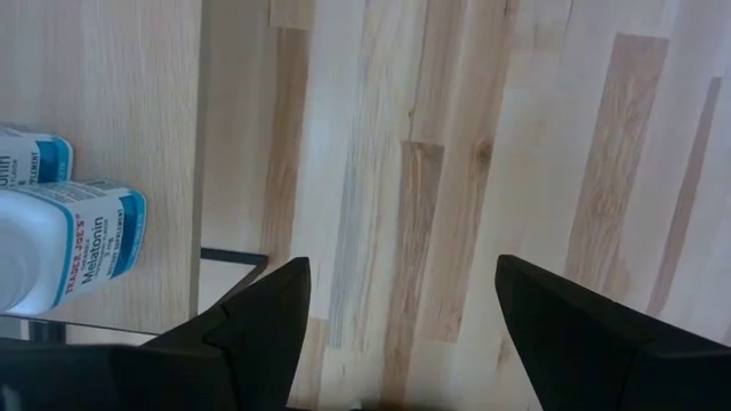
Question: Out of point [59, 238] and point [206, 340], which one is the farther away?
A. point [59, 238]
B. point [206, 340]
Answer: A

Question: Is it more than 20 centimeters from the camera to point [620, 93]?
A. Yes
B. No
Answer: A

Question: Nearer to camera: point [570, 335], or point [519, 111]?
A. point [519, 111]
B. point [570, 335]
Answer: B

Question: How far back from the lens is point [698, 22]?
A. 11.5 centimeters
B. 31.7 centimeters
C. 19.1 centimeters
D. 7.0 centimeters
Answer: B

Question: Distance from point [519, 111] to point [206, 340]?
A. 56.3 centimeters
B. 33.8 centimeters
C. 93.9 centimeters
Answer: B

Question: For this image, determine the depth of point [37, 371].
A. 1.6 centimeters
B. 3.6 centimeters
C. 2.4 centimeters
Answer: B

Question: What's the 3D distance point [59, 238] to point [698, 22]?
A. 25.0 centimeters
B. 47.6 centimeters
C. 172.9 centimeters
D. 90.7 centimeters
Answer: B

